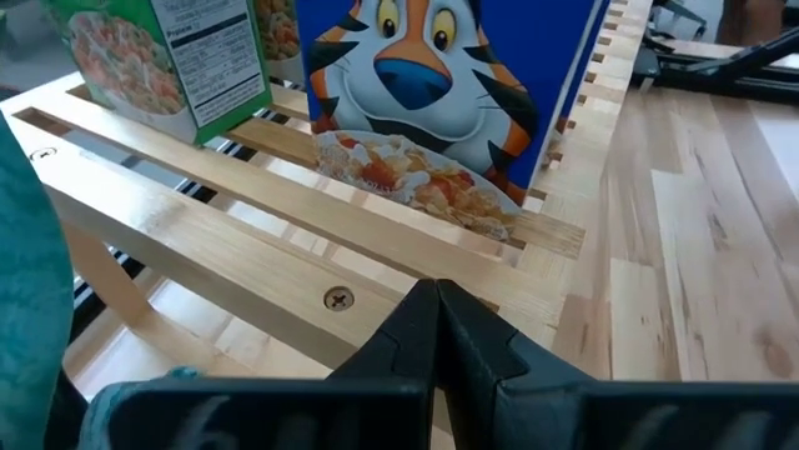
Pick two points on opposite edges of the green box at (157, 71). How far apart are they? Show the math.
Actual size ≈ 7.4 cm
Edges: (81, 71), (266, 71)
Size in pixels = 266 - 81 = 185 px
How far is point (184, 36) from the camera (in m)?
0.134
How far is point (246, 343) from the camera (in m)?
0.287
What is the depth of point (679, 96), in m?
0.537
